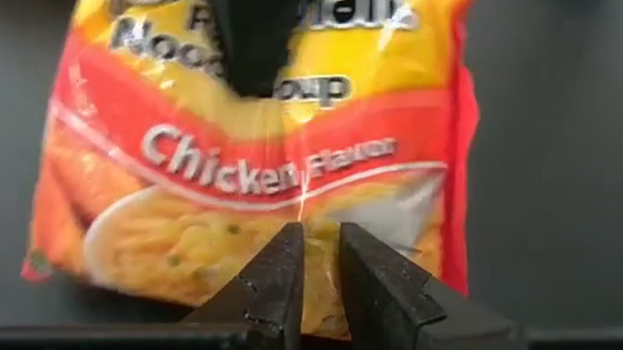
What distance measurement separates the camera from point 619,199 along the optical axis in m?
0.151

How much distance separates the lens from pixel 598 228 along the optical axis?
14.5cm

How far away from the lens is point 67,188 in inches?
4.31

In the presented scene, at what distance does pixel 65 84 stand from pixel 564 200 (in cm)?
16.9

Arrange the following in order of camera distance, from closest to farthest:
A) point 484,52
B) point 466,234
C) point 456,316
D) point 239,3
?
1. point 456,316
2. point 239,3
3. point 466,234
4. point 484,52

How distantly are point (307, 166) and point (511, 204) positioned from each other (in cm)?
8.3

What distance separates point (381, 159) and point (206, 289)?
0.058 m

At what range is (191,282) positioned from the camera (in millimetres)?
107

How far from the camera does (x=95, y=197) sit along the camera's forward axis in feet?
0.355

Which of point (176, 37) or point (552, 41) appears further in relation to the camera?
point (552, 41)

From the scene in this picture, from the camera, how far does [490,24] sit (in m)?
0.200

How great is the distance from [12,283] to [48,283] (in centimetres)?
1.4

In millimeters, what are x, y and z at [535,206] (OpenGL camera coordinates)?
(79, -11, -150)

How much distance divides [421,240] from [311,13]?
7.0cm

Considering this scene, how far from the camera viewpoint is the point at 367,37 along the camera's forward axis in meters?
0.116

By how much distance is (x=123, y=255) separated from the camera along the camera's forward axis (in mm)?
107

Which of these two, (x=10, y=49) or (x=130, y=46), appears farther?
(x=10, y=49)

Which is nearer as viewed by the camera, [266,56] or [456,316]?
[456,316]

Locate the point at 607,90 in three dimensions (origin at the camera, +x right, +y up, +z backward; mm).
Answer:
(122, 35, -177)

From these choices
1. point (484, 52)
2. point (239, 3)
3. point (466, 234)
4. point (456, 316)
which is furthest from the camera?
point (484, 52)

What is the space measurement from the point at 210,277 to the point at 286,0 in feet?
0.248

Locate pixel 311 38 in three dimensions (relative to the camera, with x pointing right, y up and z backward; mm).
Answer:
(0, 39, -116)

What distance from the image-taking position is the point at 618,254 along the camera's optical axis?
0.461ft
